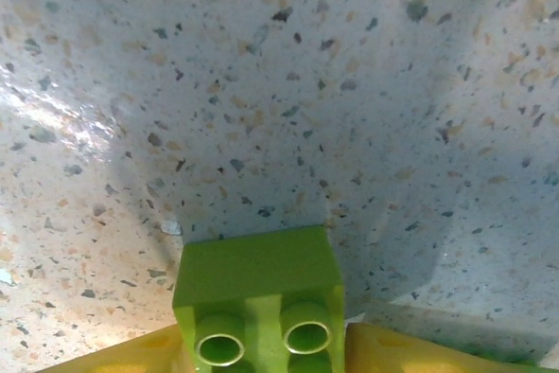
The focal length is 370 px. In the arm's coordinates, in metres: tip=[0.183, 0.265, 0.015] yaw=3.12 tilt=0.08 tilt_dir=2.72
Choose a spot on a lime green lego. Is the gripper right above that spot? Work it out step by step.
Lime green lego: pixel (256, 287)
Going straight down, the gripper lands at: (271, 342)
Gap right in the image ≈ -0.004 m
Gap up in the image ≈ 0.029 m
Image right, in the arm's axes = (cos(yaw), sin(yaw)) = (cos(3.12), sin(3.12)) = (-1.000, 0.022)
Image up, in the arm's axes = (-sin(yaw), cos(yaw)) = (-0.022, -1.000)
Move = gap right · image right + gap up · image up = -0.004 · (-1.000, 0.022) + 0.029 · (-0.022, -1.000) = (0.003, -0.029) m
Goal = tip + move = (0.183, 0.265) + (0.003, -0.029) = (0.186, 0.236) m
Distance to move = √(0.003² + (-0.029)²) = 0.029 m
Lined up (within 0.02 m)? 0.029 ≥ 0.02, so no
